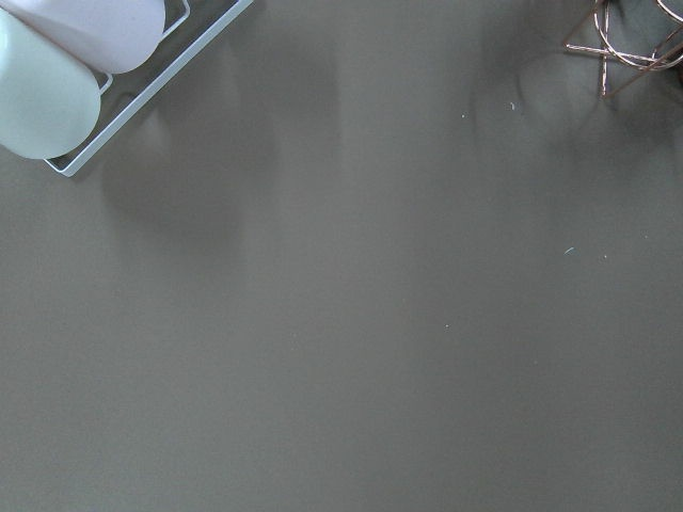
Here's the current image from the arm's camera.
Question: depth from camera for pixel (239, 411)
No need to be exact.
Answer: 40cm.

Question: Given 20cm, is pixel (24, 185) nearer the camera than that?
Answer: No.

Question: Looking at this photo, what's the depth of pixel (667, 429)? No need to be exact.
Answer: 42cm.

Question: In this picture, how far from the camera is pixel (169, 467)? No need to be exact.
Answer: 39cm.

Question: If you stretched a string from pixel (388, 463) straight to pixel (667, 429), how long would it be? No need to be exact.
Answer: 24cm.

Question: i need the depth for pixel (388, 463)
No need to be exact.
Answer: 40cm.

